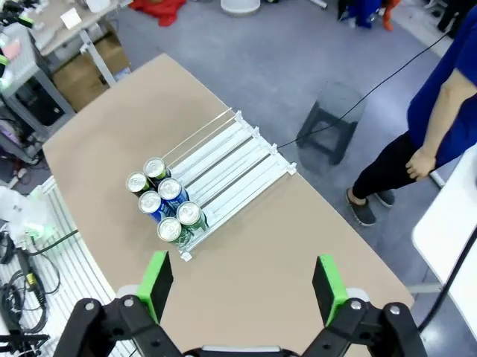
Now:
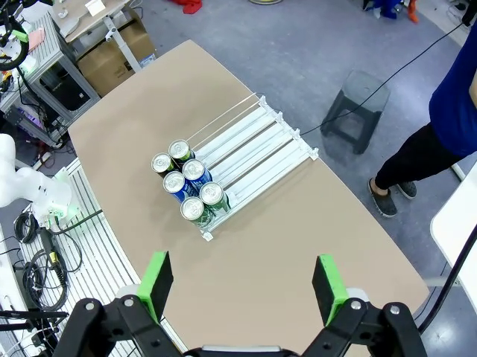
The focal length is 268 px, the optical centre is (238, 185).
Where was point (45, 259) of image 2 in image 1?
[22, 281]
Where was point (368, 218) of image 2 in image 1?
[349, 231]
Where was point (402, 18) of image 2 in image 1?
[377, 27]
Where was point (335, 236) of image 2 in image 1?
[316, 250]
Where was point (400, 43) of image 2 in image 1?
[375, 53]
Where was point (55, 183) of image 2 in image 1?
[30, 202]
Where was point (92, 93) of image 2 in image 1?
[67, 108]
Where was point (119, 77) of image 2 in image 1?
[94, 91]
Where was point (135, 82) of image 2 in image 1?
[109, 97]
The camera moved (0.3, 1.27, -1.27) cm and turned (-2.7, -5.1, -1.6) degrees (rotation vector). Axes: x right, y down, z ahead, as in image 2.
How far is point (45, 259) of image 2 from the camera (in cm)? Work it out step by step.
In image 1: (22, 281)
Lens distortion: too large to triangulate
Depth by eye ≈ 84.8 cm
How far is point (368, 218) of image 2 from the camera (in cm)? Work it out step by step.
In image 1: (349, 231)
Lens distortion: too large to triangulate
Depth by eye ≈ 65.3 cm
